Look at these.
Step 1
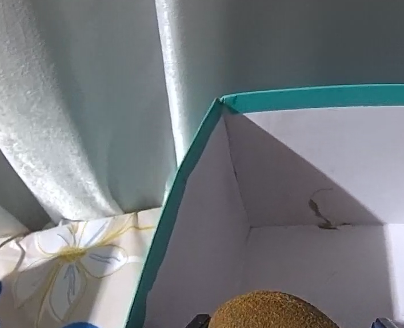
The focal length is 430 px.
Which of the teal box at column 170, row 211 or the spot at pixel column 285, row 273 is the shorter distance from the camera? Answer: teal box at column 170, row 211
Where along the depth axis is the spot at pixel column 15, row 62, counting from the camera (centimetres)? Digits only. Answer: 24.7
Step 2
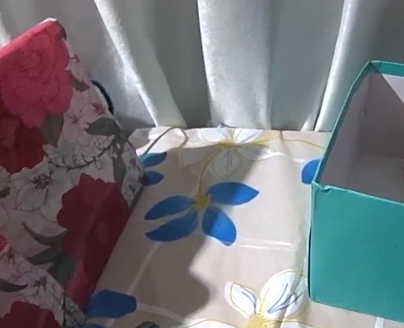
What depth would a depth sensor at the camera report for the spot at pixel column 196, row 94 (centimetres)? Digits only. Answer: 51.0
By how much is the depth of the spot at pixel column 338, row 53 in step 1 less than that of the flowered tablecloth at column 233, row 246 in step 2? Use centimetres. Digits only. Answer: 6.5
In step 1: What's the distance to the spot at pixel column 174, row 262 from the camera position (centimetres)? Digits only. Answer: 17.8
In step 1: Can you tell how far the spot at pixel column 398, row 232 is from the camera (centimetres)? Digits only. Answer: 26.2
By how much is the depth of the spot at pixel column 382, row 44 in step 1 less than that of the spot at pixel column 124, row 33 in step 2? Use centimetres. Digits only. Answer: 14.8
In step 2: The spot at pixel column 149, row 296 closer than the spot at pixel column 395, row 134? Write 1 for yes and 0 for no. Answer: 1
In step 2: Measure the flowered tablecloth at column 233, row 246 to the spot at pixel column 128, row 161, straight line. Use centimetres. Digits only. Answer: 13.8
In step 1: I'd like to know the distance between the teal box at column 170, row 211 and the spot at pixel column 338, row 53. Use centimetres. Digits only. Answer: 18.2
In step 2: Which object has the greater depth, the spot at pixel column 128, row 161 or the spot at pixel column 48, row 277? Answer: spot at pixel column 128, row 161
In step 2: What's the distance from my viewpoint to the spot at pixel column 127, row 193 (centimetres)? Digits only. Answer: 40.8
